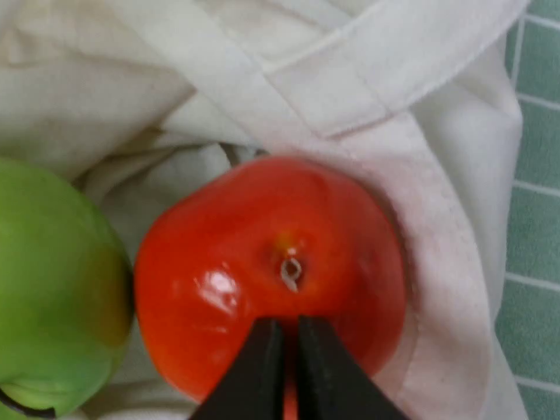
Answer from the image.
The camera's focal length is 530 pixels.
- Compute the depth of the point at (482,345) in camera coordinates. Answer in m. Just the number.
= 0.136
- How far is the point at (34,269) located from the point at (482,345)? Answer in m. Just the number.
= 0.109
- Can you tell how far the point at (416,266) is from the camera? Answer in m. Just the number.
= 0.145
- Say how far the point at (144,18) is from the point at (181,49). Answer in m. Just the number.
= 0.011
